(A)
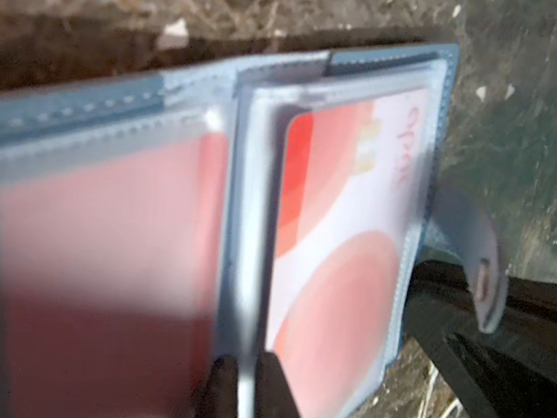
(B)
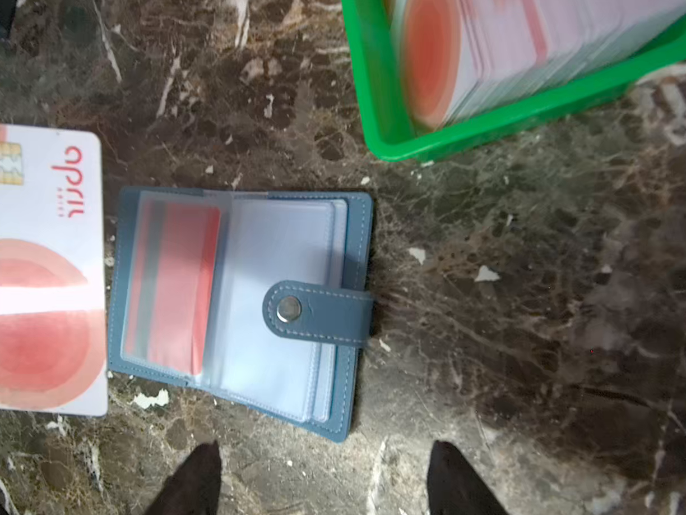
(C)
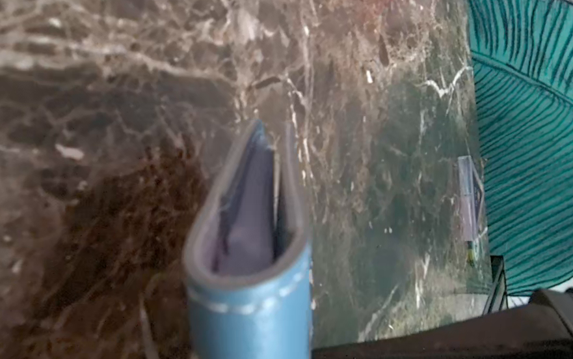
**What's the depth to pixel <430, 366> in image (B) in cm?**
16.2 centimeters

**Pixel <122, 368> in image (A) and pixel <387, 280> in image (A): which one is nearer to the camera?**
pixel <122, 368> in image (A)

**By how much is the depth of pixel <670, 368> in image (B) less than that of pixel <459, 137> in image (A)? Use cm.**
3.0 centimeters

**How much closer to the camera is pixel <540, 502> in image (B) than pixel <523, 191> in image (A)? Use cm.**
9.3 centimeters

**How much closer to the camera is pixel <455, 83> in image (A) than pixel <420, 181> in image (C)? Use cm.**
15.2 centimeters

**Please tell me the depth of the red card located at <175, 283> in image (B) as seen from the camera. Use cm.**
20.4 centimeters

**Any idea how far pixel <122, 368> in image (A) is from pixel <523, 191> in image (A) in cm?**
21.6 centimeters

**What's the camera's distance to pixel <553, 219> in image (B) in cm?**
14.7 centimeters

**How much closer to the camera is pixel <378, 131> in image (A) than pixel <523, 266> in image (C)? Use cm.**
46.1 centimeters

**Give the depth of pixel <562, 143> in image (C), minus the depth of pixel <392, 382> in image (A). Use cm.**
34.6 centimeters

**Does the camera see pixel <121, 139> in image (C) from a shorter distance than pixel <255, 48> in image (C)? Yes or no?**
yes

